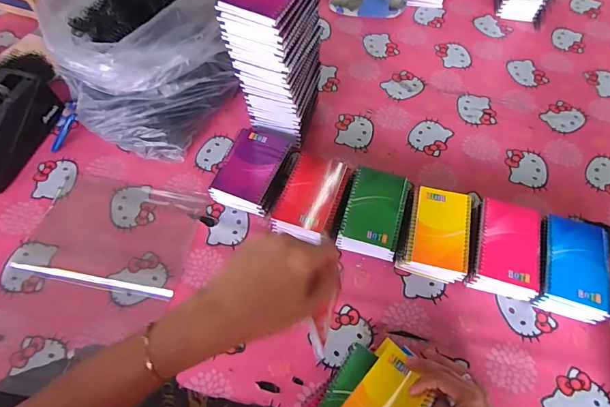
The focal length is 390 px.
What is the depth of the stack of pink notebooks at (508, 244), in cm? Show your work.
Endpoints: (519, 206), (501, 295)
Physical size ≈ 14.0 cm
Apparent size = √((519 - 501)² + (295 - 206)²) = 91 px
Distance from the camera = focal length · physical size / apparent size = 390 · 14.0 / 91 = 60.0 cm
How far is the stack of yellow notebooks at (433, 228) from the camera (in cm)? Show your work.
Endpoints: (449, 191), (430, 279)
Physical size ≈ 14.1 cm
Apparent size = √((449 - 430)² + (279 - 191)²) = 90 px
Distance from the camera = focal length · physical size / apparent size = 390 · 14.1 / 90 = 61.1 cm
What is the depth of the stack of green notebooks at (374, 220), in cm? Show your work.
Endpoints: (384, 172), (363, 255)
Physical size ≈ 13.8 cm
Apparent size = √((384 - 363)² + (255 - 172)²) = 86 px
Distance from the camera = focal length · physical size / apparent size = 390 · 13.8 / 86 = 62.6 cm
